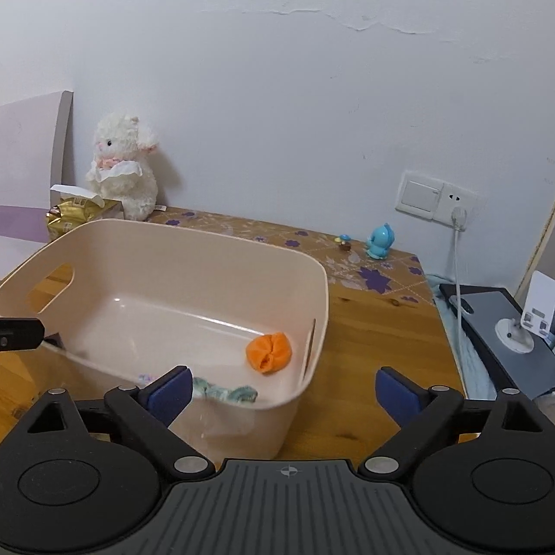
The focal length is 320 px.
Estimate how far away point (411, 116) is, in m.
0.521
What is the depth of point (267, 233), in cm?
64.0
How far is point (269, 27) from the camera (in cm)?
45.4
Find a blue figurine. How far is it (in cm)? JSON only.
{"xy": [380, 241], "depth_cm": 59.9}
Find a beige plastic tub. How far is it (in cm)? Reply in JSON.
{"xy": [152, 299], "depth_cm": 40.2}
